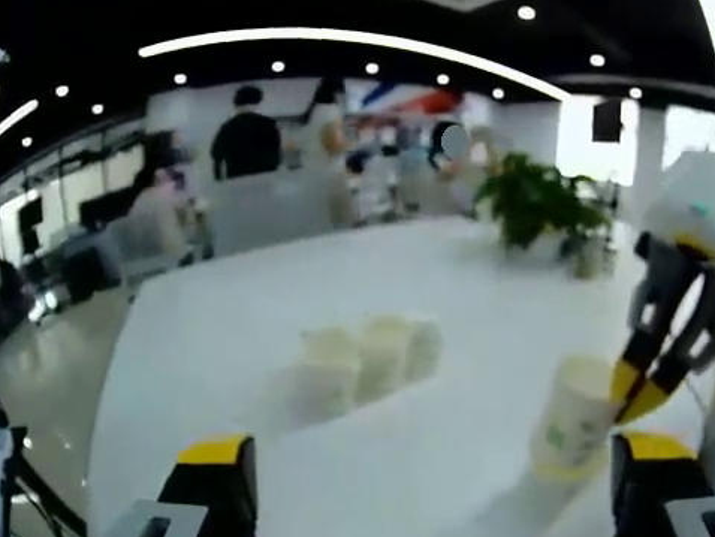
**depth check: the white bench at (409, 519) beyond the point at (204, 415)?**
no

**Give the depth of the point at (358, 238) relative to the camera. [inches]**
43.8 inches

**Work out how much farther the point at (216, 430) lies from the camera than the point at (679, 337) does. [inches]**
8.8 inches

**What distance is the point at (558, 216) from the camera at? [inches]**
26.8 inches

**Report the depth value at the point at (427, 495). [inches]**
9.4 inches

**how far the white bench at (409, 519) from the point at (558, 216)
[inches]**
29.5 inches

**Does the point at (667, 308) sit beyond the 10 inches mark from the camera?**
no

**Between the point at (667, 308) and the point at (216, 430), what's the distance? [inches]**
18.4 inches

